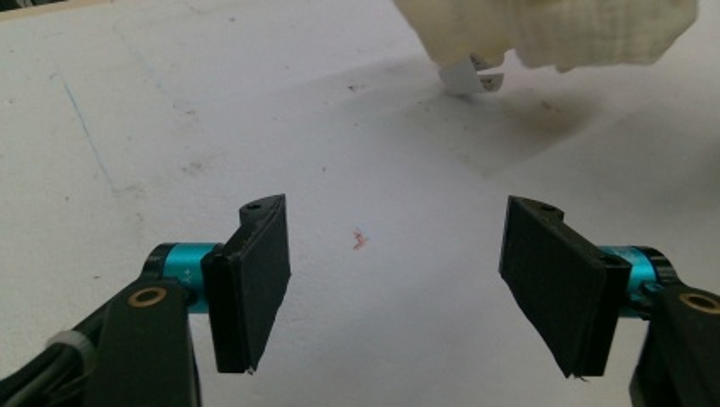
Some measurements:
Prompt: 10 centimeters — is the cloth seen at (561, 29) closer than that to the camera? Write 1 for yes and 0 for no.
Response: 0

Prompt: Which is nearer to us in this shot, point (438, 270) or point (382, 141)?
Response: point (438, 270)

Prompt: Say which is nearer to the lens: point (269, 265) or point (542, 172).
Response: point (269, 265)

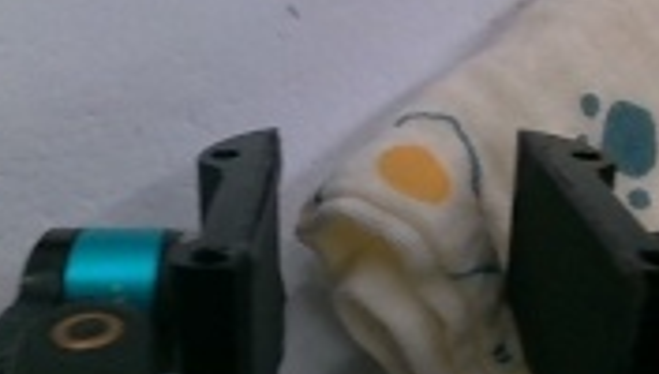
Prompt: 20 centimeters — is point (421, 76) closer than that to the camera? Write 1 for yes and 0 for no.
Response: 1

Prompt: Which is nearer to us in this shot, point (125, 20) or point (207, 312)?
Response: point (207, 312)

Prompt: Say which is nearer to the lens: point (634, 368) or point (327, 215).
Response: point (634, 368)

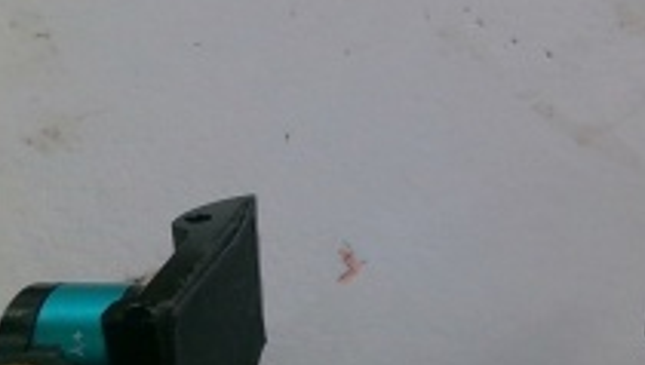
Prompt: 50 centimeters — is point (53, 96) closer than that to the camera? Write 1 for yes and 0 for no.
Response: 1

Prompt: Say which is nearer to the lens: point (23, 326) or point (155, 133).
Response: point (23, 326)

